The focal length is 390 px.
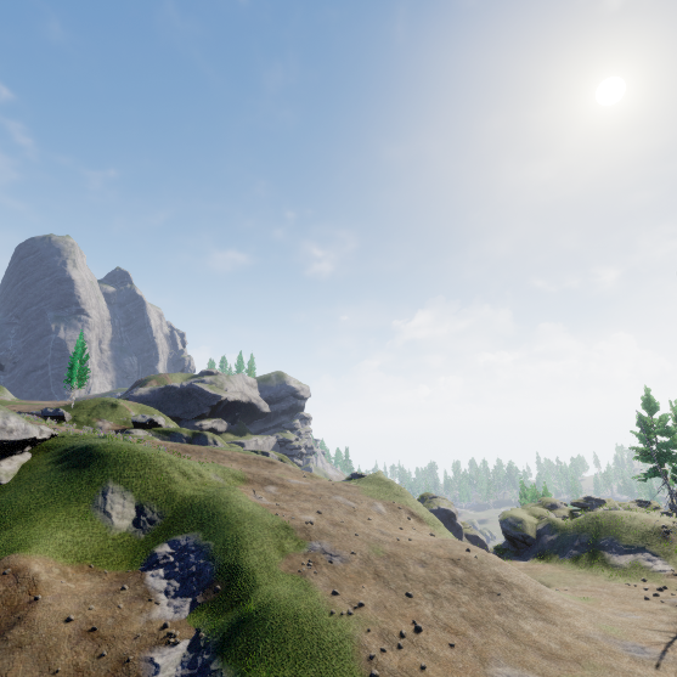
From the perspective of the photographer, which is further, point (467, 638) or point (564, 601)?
point (564, 601)

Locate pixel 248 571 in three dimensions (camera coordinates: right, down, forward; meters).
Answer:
(-4.01, 10.51, 17.99)

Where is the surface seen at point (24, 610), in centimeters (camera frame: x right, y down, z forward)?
(-1206, 1051, 1580)

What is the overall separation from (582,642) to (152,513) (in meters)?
22.1

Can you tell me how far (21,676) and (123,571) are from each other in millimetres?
6194

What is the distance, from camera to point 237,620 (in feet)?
49.4

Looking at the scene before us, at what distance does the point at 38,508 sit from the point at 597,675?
87.2 feet

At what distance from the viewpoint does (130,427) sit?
51.2m

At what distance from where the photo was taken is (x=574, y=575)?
2443cm

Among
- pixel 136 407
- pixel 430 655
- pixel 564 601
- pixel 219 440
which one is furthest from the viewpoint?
pixel 136 407

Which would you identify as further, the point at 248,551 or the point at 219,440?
the point at 219,440

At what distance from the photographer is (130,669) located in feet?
45.8

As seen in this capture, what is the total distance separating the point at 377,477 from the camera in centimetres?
3411

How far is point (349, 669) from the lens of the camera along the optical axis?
12507 mm

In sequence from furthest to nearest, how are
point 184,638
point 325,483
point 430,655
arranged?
point 325,483, point 184,638, point 430,655

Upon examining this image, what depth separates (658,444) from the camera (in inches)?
1453

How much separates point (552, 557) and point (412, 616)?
1995 cm

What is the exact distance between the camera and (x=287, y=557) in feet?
63.0

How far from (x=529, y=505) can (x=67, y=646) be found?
44.8 m

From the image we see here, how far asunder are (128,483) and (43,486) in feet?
14.9

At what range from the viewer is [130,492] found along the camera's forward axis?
2466cm

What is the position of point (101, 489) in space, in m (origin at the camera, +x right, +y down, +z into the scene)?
(-14.28, 9.12, 24.35)

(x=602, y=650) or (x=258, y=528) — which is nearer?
(x=602, y=650)
